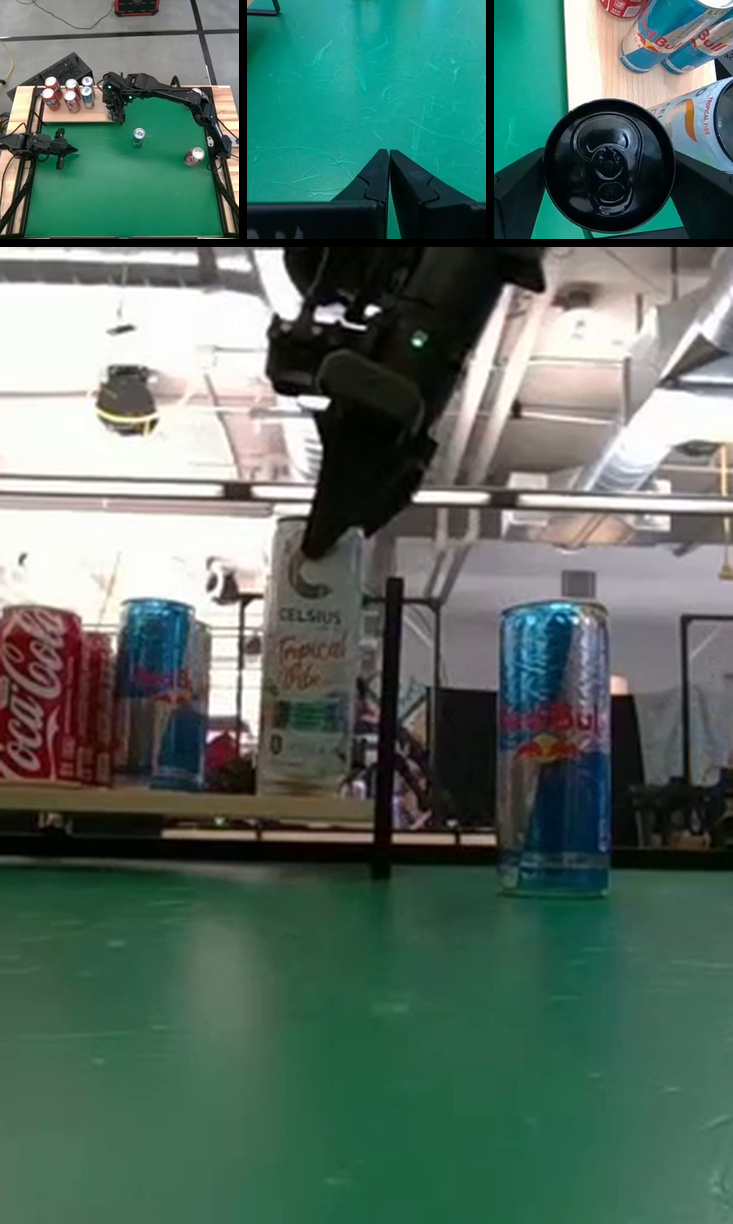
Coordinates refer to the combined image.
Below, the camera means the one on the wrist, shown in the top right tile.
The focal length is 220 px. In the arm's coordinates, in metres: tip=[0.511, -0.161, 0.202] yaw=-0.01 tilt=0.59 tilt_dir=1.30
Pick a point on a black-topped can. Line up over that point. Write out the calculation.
Black-topped can: pixel (608, 162)
Going straight down, the gripper lands at: (607, 156)
Error right in the image ≈ -0.004 m
Error up in the image ≈ -0.003 m
Image right, in the arm's axes = (cos(yaw), sin(yaw)) = (cos(-0.01), sin(-0.01)) = (1.000, -0.010)
Image up, in the arm's axes = (-sin(yaw), cos(yaw)) = (0.010, 1.000)
Move = error right × image right + error up × image up = -0.004 × (1.000, -0.010) + (-0.003) × (0.010, 1.000) = (-0.004, -0.003) m
New position = tip + move = (0.511, -0.161) + (-0.004, -0.003) = (0.507, -0.164) m
Distance to move = √((-0.004)² + (-0.003)²) = 0.005 m
Lined up before moving (within 0.02 m)? 0.005 < 0.02, so yes
